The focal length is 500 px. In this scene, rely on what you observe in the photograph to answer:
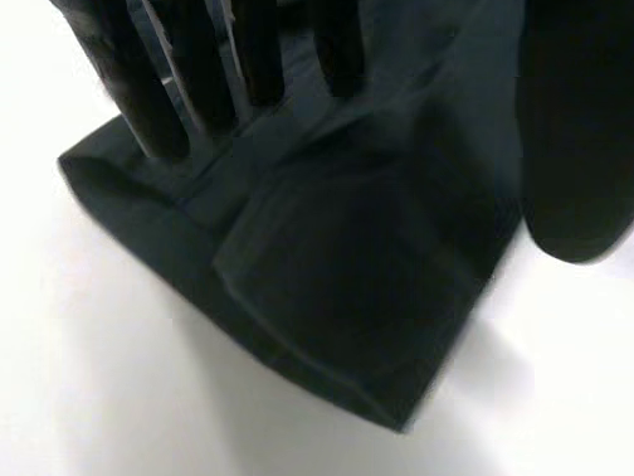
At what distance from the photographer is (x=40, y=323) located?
23.6 cm

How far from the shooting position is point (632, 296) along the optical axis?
0.195 m

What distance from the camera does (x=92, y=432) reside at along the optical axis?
0.680 feet

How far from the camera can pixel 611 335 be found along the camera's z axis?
0.189 meters

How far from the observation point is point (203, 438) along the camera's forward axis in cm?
20.1

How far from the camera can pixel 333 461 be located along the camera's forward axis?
189 mm

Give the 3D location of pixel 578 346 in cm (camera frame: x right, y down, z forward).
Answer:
(10.1, 4.2, 18.8)

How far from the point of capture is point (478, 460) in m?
0.175

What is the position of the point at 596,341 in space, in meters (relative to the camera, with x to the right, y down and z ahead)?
(0.109, 0.040, 0.188)

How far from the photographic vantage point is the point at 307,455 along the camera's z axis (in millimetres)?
192

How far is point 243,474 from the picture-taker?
192 mm

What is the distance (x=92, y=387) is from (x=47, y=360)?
0.027 m

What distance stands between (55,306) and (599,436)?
0.237 m

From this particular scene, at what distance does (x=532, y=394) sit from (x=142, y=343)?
16.4cm

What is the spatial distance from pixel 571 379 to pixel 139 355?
0.178 m

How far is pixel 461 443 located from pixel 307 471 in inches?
2.30

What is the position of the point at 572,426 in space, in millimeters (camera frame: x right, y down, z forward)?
(92, 68, 175)
